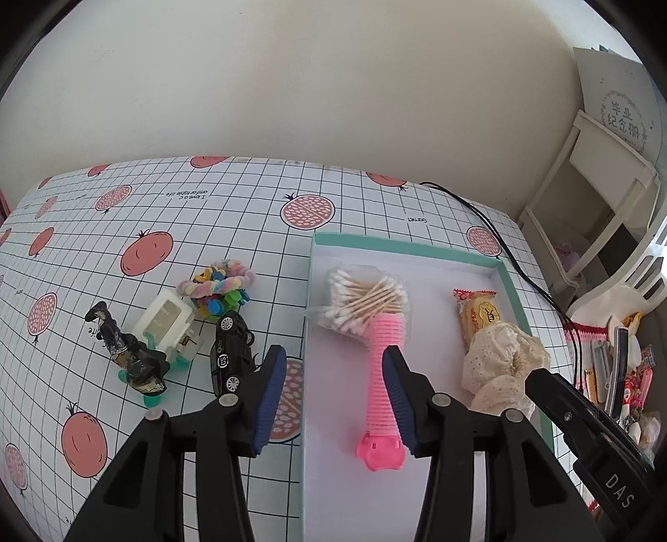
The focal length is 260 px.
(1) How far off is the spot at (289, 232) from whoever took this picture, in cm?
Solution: That's 27.7cm.
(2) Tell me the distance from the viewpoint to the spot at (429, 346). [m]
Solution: That's 0.215m.
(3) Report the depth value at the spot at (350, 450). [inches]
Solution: Maybe 6.2in.
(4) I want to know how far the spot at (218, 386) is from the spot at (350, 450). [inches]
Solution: About 4.1in, straight-line.
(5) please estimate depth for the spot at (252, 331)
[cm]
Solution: 20.5cm, roughly.
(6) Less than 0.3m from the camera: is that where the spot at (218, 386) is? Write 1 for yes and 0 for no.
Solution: 1
